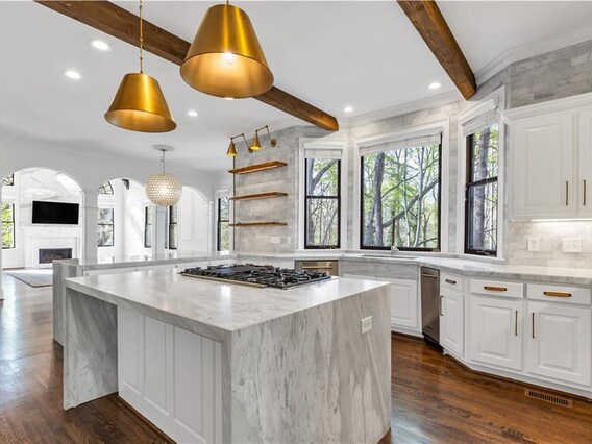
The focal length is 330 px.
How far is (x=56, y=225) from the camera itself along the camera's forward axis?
1073 cm

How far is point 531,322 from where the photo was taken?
2.54 m

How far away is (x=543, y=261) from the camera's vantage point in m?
2.94

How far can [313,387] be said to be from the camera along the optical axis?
1500mm

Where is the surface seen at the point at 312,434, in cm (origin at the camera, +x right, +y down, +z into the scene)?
(7, 95, 150)

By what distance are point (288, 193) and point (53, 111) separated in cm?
328

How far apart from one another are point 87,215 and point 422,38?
6.48 m

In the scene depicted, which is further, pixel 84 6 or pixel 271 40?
pixel 271 40

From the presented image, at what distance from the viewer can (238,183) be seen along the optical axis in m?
5.79

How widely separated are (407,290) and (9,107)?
5.39m

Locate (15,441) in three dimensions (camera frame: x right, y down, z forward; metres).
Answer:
(-1.66, 1.30, 2.00)

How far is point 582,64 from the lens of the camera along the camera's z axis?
2.75 metres

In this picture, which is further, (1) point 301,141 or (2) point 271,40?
(1) point 301,141

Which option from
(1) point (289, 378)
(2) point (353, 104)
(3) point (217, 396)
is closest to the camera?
(1) point (289, 378)

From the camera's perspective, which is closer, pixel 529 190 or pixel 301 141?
pixel 529 190

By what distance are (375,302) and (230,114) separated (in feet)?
11.9

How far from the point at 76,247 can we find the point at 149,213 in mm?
2584

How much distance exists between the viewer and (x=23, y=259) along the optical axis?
10.3 meters

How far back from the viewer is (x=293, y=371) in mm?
1387

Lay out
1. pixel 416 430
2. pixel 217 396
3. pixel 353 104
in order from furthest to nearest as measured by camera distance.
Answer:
pixel 353 104 → pixel 416 430 → pixel 217 396

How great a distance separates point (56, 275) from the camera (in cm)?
367

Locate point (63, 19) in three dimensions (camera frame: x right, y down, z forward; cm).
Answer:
(-177, -154, 257)

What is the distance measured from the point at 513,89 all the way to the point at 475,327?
220 centimetres
